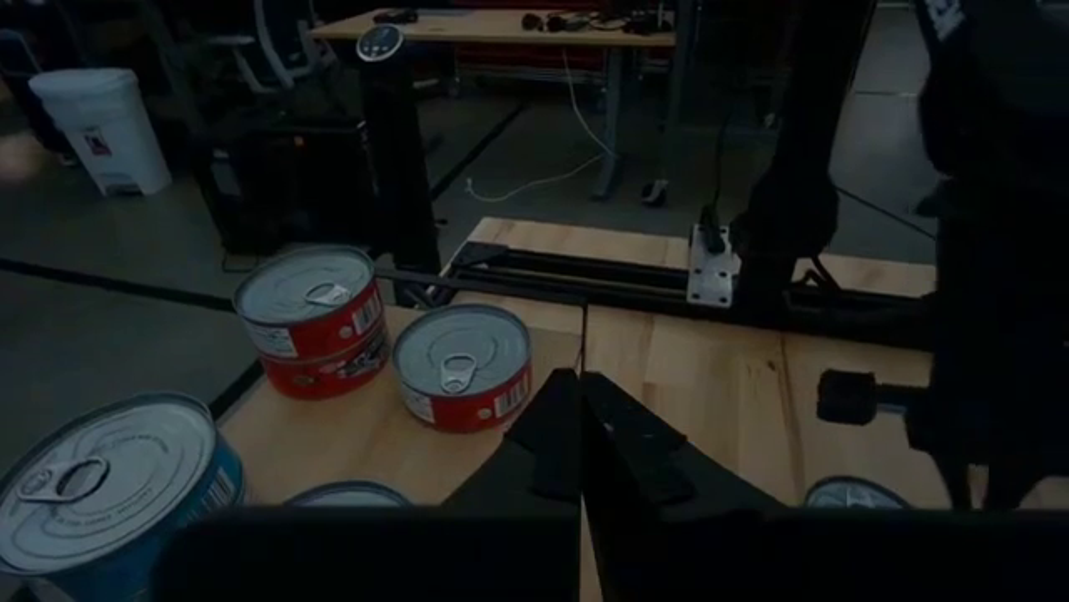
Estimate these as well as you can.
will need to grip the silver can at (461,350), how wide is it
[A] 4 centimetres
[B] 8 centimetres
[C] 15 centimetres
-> [B]
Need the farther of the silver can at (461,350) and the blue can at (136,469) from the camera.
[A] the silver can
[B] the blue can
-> [A]
